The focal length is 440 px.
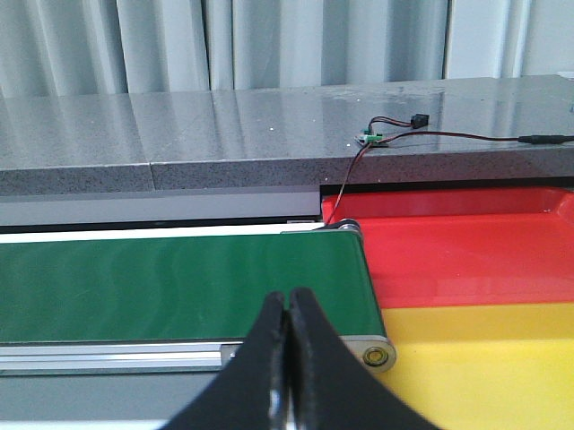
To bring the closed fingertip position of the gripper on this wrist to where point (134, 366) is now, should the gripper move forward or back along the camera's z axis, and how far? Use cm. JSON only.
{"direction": "forward", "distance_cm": 18.2}

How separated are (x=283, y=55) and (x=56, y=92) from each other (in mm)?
654

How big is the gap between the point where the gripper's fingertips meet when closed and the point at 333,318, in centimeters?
20.0

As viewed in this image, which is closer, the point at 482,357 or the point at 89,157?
the point at 482,357

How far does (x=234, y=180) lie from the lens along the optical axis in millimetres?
578

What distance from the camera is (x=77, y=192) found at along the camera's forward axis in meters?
0.602

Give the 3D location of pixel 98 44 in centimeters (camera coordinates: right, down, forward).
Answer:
(-49.4, -42.6, 118.3)

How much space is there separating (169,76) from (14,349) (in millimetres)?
1031

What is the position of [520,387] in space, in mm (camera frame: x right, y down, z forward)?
(173, 134, 326)

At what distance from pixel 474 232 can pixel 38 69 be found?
126.7 cm

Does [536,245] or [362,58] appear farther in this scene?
[362,58]

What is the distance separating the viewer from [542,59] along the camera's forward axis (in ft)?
3.561

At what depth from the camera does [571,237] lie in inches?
20.44

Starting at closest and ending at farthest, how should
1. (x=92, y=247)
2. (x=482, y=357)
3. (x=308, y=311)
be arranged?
1. (x=308, y=311)
2. (x=482, y=357)
3. (x=92, y=247)

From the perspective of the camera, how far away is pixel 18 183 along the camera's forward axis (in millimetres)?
602

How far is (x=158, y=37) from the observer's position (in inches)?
47.51

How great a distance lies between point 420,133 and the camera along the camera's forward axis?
0.618 meters

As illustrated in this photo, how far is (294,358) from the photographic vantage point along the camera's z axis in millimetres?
90

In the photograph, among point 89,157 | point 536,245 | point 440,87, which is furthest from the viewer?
point 440,87

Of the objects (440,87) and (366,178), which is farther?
(440,87)

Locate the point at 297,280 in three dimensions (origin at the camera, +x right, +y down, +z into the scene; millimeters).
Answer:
(11, 61, 354)

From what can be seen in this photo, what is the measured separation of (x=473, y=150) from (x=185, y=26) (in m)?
0.873

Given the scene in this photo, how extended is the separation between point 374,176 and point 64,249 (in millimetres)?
362

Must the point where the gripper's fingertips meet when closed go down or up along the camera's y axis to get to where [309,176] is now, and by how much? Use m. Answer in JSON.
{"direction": "up", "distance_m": 0.069}

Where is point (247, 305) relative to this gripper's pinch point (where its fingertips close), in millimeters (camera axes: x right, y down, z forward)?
(-30, 43, 211)

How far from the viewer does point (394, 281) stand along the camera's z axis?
1.501 feet
